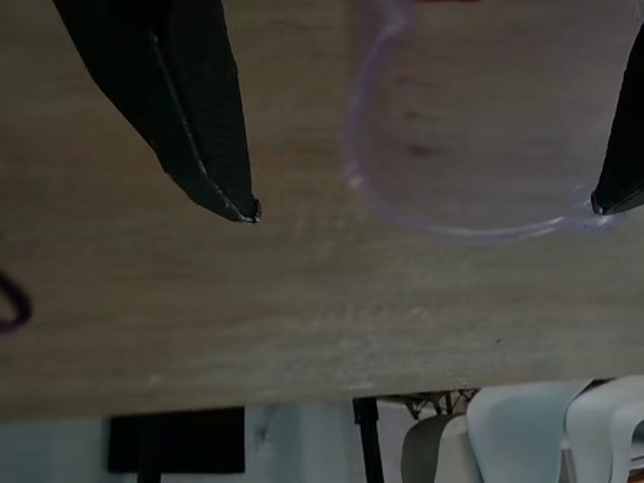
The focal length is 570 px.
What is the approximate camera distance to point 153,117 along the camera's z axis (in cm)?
7.9

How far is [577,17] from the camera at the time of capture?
0.793 ft

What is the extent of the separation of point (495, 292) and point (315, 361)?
0.624 ft

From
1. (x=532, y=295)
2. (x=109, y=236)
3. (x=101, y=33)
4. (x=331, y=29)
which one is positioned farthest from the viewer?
(x=532, y=295)

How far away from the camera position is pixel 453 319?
0.502 m

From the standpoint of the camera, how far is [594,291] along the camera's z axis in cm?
47.9

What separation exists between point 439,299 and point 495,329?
0.342 ft

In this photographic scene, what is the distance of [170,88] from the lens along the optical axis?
74 mm

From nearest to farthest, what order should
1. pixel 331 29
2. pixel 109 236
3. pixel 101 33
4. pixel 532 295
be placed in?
pixel 101 33 < pixel 331 29 < pixel 109 236 < pixel 532 295

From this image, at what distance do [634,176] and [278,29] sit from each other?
0.177m

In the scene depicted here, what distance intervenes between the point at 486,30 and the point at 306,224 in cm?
15.8

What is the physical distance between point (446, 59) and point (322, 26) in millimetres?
57

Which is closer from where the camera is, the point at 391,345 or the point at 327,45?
the point at 327,45

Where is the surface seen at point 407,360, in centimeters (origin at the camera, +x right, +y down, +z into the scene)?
(8.8, 12.1, 57.9)

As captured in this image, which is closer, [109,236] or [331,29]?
[331,29]

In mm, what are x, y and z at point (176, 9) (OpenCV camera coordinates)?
(-17, -27, 70)

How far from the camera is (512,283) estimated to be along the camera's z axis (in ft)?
1.484

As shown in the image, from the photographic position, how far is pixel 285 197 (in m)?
0.330

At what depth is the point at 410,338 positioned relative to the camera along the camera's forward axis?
52.9cm

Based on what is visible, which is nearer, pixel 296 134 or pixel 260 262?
pixel 296 134

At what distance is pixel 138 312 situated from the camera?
433 mm

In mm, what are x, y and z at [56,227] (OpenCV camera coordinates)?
(-146, -7, 336)
